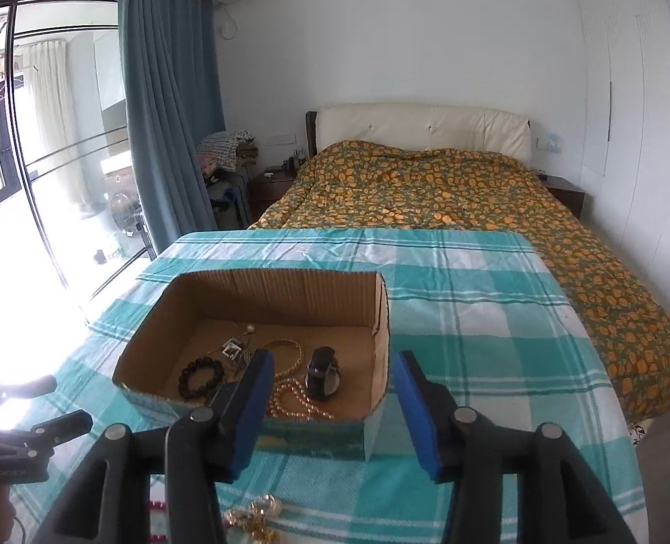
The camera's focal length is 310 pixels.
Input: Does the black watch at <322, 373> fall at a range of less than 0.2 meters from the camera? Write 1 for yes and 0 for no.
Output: 0
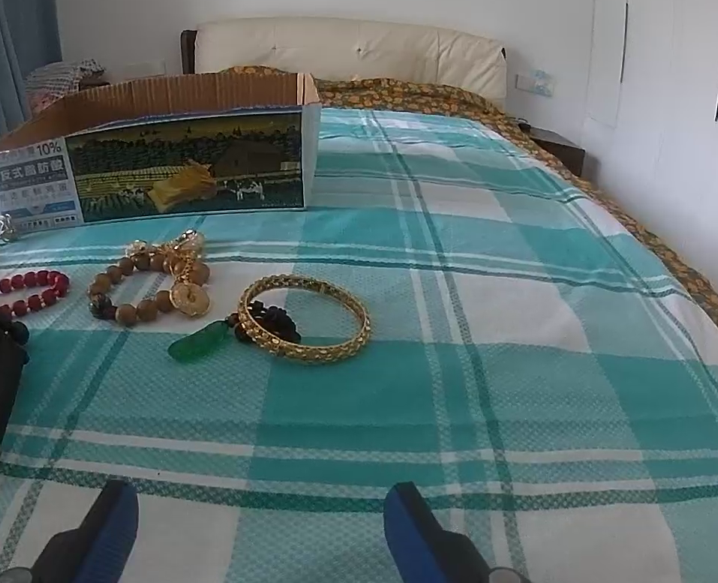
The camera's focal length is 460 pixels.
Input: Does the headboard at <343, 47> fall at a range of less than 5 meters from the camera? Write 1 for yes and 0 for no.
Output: 1
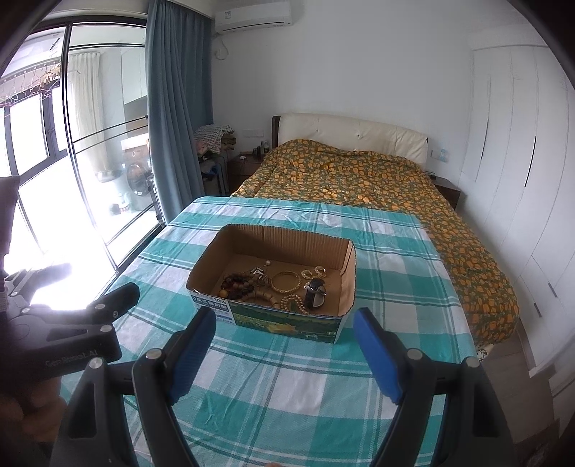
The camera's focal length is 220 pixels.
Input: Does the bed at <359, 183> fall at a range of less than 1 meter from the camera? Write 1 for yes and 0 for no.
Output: 0
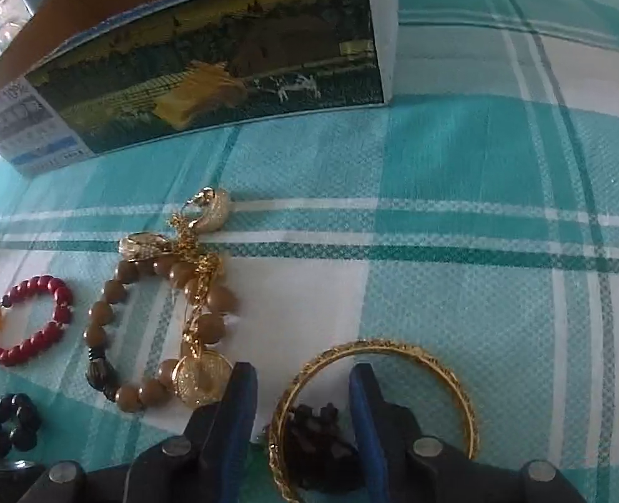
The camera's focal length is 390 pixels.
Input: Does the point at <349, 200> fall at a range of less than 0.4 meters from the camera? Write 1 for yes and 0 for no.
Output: 1
